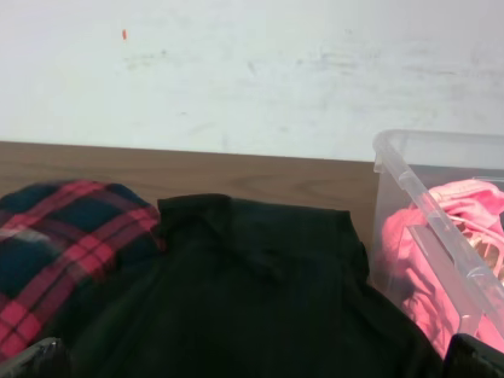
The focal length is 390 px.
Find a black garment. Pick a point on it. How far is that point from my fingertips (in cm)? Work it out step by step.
Where the fingertips would meet: at (245, 357), depth ≈ 9.5 cm
Black garment: at (244, 339), depth ≈ 25.7 cm
Ahead = object depth - fingertip depth = 25.7 - 9.5 = 16.2 cm
Right of the fingertips ≈ -0.2 cm
Down from the fingertips ≈ 4.6 cm
Total distance = √(ahead² + right² + down²) = √(16.2² + (-0.2)² + 4.6²) = 16.8 cm
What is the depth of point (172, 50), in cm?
52.3
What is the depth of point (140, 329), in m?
0.26
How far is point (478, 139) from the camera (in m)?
0.33
